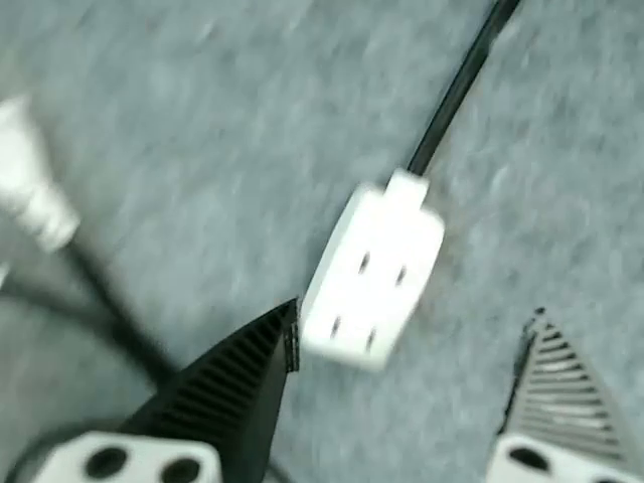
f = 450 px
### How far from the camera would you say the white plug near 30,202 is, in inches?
About 5.7 inches from the camera.

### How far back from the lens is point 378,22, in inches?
It's 5.0 inches away.

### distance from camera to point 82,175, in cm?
I'd say 14.3 centimetres.

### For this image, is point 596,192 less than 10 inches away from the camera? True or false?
true

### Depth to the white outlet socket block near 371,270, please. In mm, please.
Somewhere near 147 millimetres.

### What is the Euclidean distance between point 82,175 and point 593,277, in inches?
About 6.8 inches apart.

